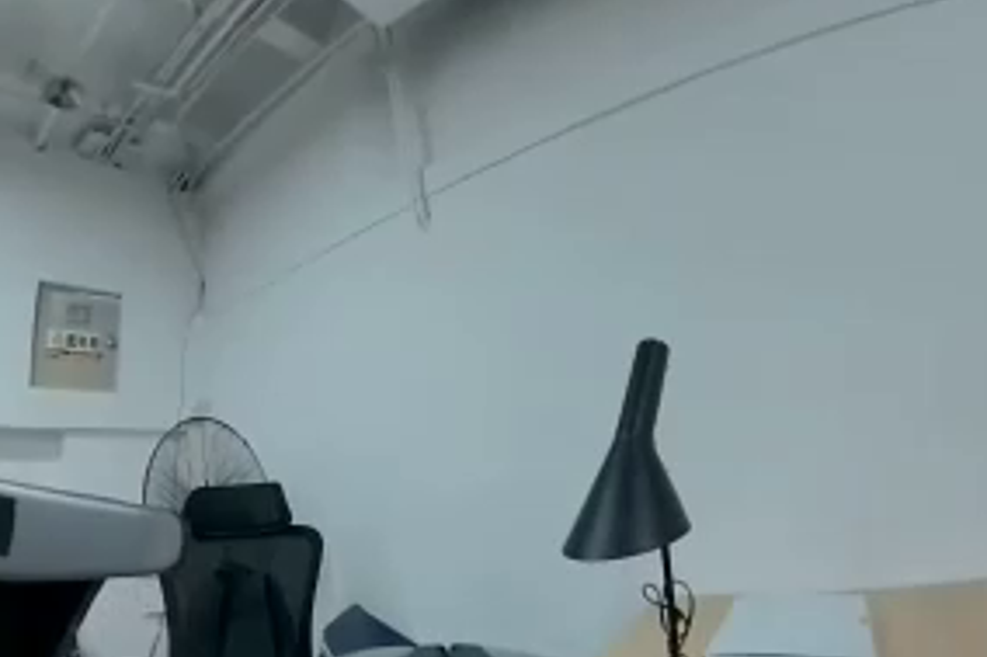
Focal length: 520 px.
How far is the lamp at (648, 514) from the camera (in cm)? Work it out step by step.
True size ≈ 11.2 cm
Opposite edges: (582, 514), (686, 514)
Size in the image = 686 - 582 = 104 px
Depth = focal length × true size / size in the image = 520 × 11.2 / 104 = 56.0 cm
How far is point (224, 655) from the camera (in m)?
1.23
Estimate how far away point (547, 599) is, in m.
1.47
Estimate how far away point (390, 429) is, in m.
1.90
